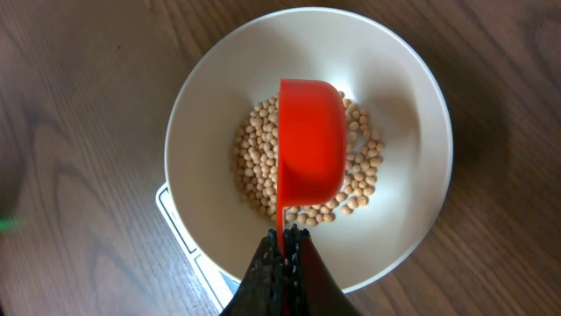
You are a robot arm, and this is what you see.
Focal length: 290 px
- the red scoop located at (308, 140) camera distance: 10.4 cm
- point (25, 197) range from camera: 35.8 cm
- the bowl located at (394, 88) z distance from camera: 17.2 cm
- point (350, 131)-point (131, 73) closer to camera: Point (350, 131)
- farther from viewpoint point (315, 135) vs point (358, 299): Point (358, 299)
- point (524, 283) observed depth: 20.6 cm
